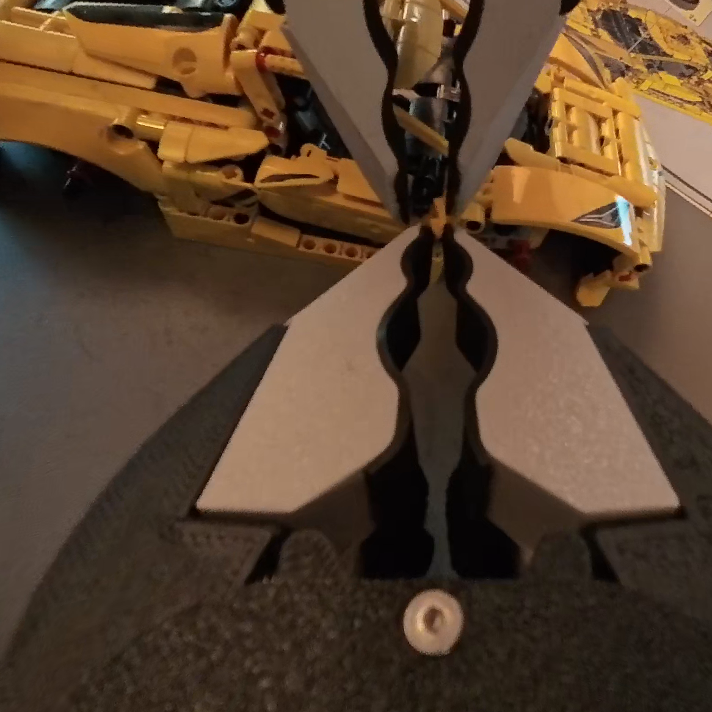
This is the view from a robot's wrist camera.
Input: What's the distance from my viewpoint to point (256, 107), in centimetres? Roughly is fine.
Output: 16 centimetres.
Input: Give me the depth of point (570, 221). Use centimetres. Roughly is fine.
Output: 15 centimetres.
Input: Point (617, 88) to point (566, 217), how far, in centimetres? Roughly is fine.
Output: 10 centimetres.
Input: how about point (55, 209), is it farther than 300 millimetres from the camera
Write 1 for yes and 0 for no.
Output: 0
